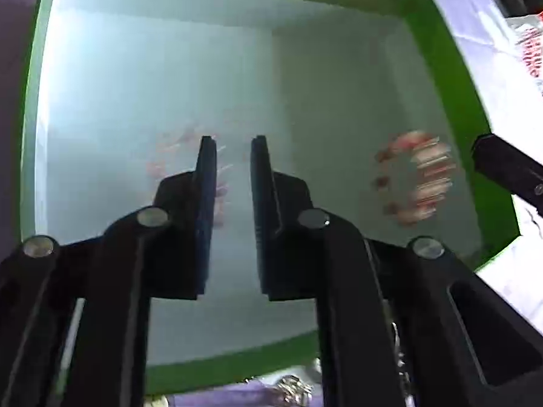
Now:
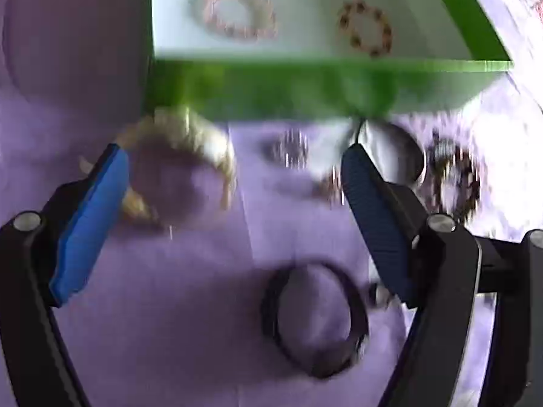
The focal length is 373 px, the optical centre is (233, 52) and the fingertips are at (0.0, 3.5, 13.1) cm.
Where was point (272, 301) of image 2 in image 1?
out of view
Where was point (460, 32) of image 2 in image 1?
[465, 173]
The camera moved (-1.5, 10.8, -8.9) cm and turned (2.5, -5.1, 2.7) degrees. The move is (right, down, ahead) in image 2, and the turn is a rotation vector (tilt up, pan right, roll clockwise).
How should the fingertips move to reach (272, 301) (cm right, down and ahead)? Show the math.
In image 1: out of view, so can't triangulate
Depth by eye ≈ 16.7 cm
Right of the camera ≈ 2.1 cm
Down from the camera ≈ 13.4 cm
Offset = (right, down, depth) - fingertips = (2.1, 13.4, 16.7) - (0.0, 3.5, 13.1) = (2.1, 9.9, 3.6) cm
Would the fingertips close on that exact spot? no
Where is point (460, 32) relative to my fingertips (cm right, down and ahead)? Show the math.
In image 1: (465, 173)
Lens distortion: too large to triangulate
Depth by eye ≈ 29.4 cm
Right of the camera ≈ 20.7 cm
Down from the camera ≈ -1.8 cm
Offset = (right, down, depth) - fingertips = (20.7, -1.8, 29.4) - (0.0, 3.5, 13.1) = (20.7, -5.3, 16.3) cm
Would the fingertips close on that exact spot? no
